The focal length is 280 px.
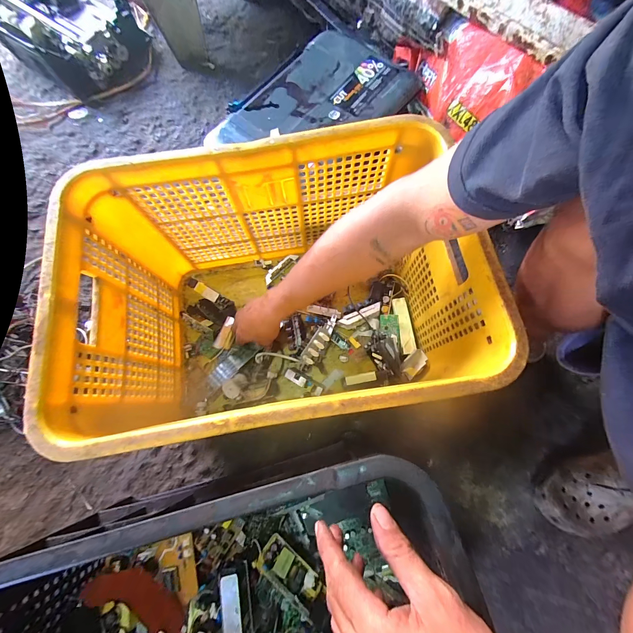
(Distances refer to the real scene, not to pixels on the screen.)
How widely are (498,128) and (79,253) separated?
0.459 meters

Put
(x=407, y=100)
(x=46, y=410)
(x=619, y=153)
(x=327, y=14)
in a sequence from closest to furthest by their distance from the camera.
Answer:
(x=619, y=153), (x=46, y=410), (x=407, y=100), (x=327, y=14)

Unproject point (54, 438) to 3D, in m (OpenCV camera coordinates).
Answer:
(-0.250, 0.116, 0.272)

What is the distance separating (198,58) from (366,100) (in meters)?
0.538

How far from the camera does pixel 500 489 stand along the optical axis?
0.510 m

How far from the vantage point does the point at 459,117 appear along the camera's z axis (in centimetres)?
54.5

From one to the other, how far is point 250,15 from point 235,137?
53.6 cm

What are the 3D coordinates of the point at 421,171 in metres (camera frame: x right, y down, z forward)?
(0.104, -0.143, 0.281)

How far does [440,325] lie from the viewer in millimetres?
445

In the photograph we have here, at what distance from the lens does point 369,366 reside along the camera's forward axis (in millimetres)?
576

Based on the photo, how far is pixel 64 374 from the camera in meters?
0.313

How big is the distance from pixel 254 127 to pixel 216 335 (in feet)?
1.412

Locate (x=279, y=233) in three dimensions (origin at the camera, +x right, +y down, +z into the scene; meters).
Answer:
(-0.072, -0.163, 0.557)

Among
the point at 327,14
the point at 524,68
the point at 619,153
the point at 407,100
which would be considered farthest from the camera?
the point at 327,14

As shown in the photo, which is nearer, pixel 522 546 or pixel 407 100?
pixel 522 546

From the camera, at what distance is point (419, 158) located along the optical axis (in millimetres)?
418

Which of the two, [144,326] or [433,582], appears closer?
[433,582]

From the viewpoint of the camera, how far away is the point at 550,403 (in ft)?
1.818

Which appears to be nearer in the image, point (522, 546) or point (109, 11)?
point (522, 546)

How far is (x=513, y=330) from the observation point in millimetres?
293

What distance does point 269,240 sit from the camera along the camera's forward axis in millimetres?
573

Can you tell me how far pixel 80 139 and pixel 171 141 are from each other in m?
0.221

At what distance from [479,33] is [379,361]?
600mm
